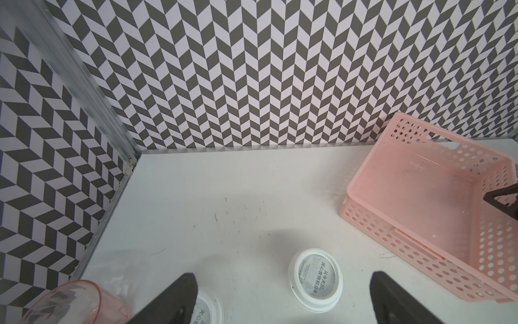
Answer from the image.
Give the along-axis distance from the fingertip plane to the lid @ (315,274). 9.7 centimetres.
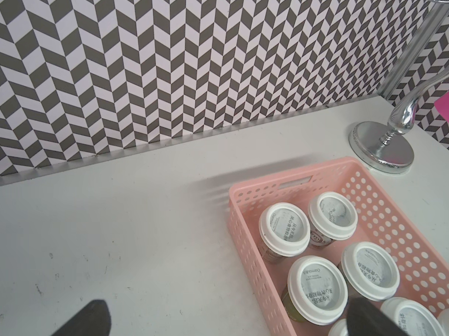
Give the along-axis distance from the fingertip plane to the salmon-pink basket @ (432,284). 18.4 centimetres.
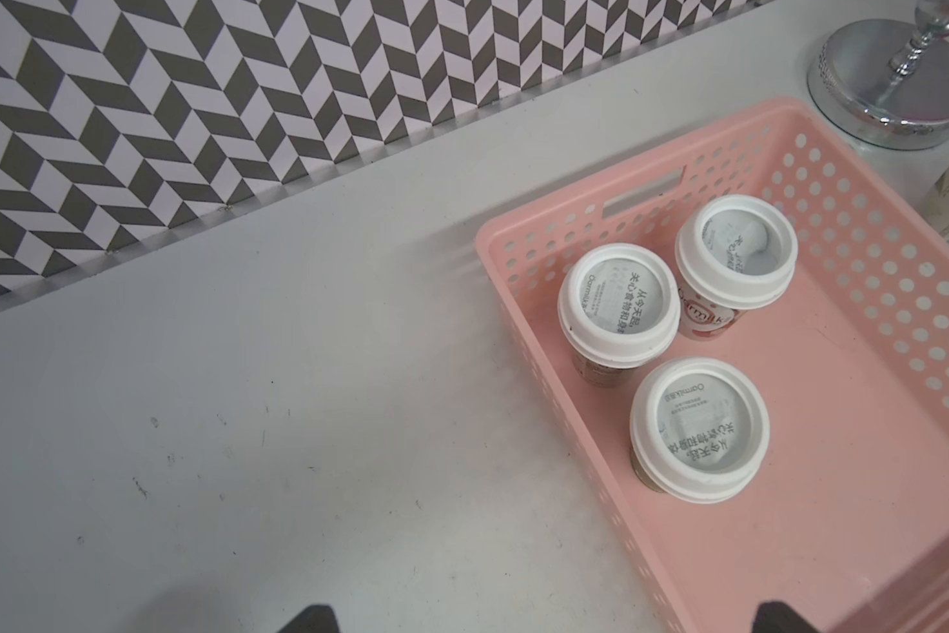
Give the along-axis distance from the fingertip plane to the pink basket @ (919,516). 14.7 centimetres.
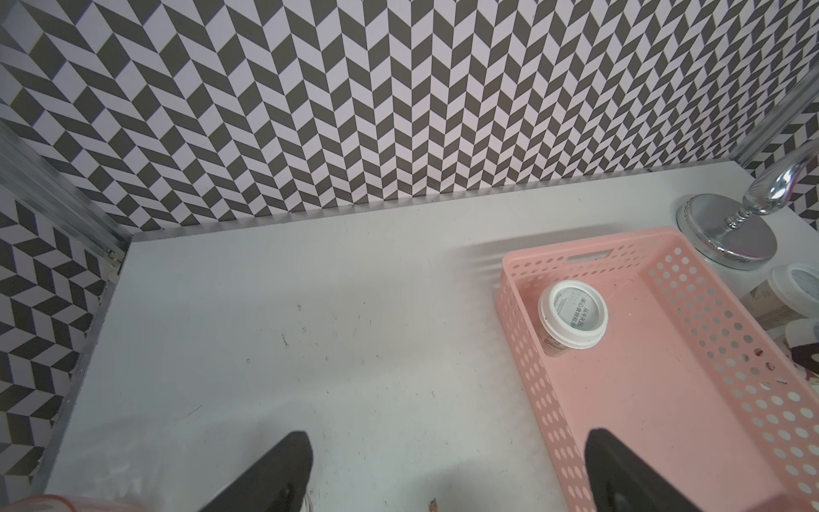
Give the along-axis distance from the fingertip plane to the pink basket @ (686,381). 19.8 centimetres.
